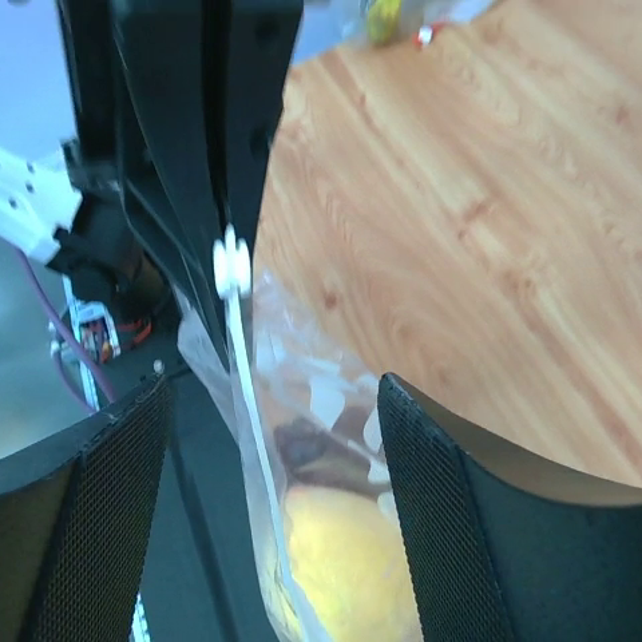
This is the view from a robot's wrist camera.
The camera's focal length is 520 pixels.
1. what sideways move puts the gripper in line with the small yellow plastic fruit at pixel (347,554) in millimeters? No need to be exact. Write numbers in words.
right: thirty-four millimetres
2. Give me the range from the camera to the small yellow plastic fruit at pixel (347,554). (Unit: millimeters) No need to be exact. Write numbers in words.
two hundred forty-five millimetres
